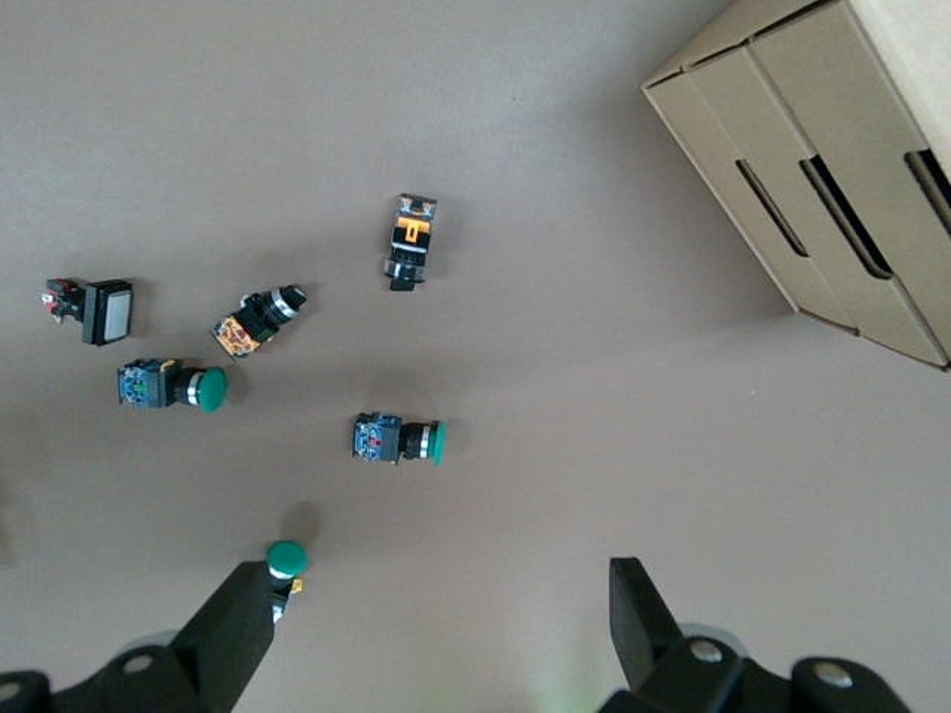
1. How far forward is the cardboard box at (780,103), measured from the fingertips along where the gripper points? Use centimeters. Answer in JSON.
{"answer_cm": 15.3}
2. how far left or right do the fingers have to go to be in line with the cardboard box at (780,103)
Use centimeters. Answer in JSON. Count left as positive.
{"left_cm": -17.0}
